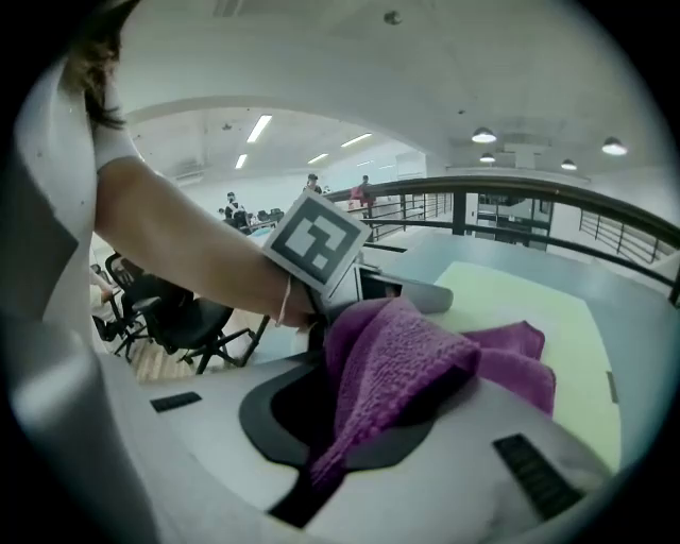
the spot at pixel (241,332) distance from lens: 119 cm
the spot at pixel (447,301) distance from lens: 15 cm
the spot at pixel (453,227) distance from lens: 69 cm
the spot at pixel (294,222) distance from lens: 12 cm
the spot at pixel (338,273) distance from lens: 12 cm
